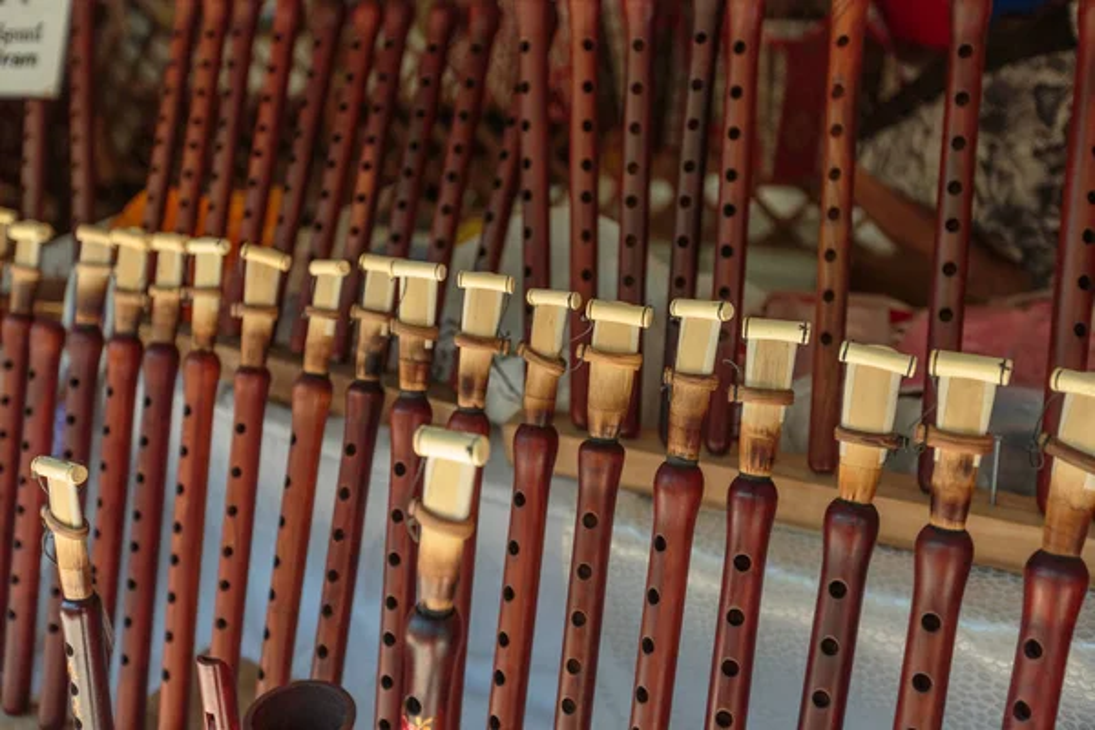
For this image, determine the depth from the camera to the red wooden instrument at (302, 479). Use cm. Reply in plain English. The camera is 118.4 centimetres from the red wooden instrument at (302, 479).
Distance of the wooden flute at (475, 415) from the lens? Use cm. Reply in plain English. It's about 105.7 centimetres away.
